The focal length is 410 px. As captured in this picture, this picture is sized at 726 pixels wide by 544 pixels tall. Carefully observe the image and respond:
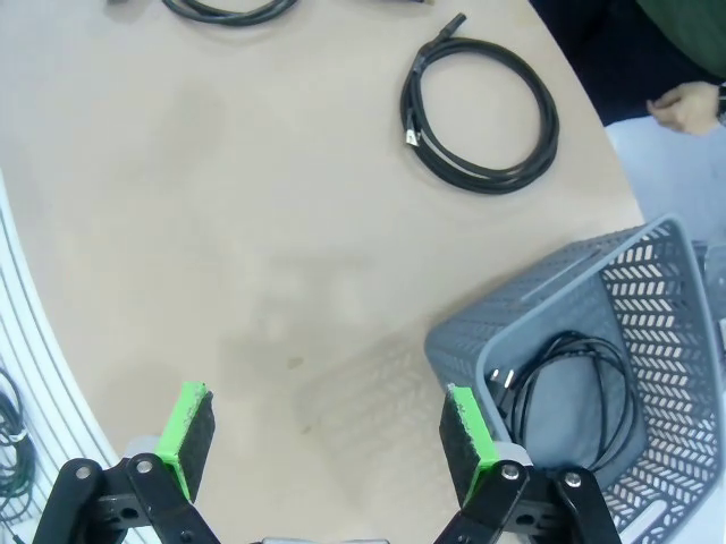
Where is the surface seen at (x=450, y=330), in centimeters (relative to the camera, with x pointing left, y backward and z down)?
(-6.8, -31.4, 3.8)

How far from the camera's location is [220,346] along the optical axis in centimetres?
31.9

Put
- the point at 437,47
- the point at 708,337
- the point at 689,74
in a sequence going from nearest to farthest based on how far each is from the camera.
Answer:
1. the point at 708,337
2. the point at 437,47
3. the point at 689,74

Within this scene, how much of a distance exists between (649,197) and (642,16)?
1261mm

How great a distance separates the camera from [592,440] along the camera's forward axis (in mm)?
376

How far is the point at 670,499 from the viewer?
30.1 cm

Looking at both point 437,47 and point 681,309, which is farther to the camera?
point 437,47

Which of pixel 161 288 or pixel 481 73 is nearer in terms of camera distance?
pixel 161 288

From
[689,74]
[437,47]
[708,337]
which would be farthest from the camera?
[689,74]

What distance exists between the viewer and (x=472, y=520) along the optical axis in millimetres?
75

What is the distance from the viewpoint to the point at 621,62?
539 millimetres

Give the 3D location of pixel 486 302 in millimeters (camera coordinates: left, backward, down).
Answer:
(-101, -329, 17)

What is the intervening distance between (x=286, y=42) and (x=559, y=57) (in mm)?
299

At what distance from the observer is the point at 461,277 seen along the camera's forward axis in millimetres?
354

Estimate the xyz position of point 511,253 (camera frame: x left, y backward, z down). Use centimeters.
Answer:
(-13.6, -36.3, -2.6)

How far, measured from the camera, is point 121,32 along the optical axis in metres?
0.301

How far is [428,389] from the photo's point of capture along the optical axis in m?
0.348

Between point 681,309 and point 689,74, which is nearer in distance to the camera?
point 681,309

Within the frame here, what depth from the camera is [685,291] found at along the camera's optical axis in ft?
0.908

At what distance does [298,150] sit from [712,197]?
2208mm

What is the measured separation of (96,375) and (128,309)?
0.068 metres

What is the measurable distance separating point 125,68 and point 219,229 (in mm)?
190
